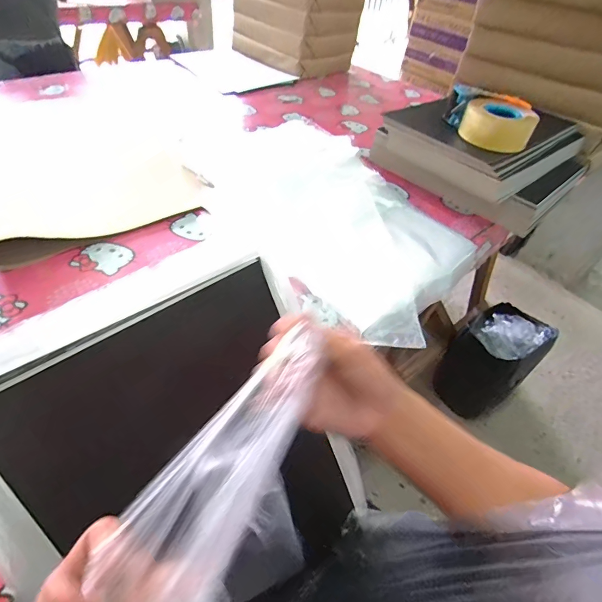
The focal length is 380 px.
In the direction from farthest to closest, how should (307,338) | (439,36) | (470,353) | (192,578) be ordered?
(439,36), (470,353), (307,338), (192,578)

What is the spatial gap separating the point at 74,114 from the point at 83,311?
2.643ft

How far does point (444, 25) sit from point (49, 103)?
1644 mm

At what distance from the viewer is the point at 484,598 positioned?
0.745 feet

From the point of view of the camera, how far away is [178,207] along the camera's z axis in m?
0.685

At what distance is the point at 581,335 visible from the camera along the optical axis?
171.3 cm

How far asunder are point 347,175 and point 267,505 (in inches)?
27.25

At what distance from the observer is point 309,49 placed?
47.09 inches

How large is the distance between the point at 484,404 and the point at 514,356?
0.230m

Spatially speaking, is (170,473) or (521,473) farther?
(521,473)

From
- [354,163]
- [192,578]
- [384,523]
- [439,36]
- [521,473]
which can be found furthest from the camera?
[439,36]

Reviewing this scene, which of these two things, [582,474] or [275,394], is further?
[582,474]

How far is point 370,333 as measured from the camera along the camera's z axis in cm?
53.5

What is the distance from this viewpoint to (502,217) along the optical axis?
74.3 centimetres

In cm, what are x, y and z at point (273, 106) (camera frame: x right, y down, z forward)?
(-7.7, -54.4, 107.7)

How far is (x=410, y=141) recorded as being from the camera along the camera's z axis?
748mm

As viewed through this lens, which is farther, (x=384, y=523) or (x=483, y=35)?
(x=483, y=35)

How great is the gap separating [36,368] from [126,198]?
45.6 centimetres

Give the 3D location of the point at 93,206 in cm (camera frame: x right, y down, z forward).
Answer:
(-34.0, -15.5, 63.1)

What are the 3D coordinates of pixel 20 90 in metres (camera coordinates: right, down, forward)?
(-0.742, -0.557, 1.017)

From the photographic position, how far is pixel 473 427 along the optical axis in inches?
54.27

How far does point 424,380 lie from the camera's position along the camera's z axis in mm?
1444

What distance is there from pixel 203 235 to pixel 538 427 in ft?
4.554
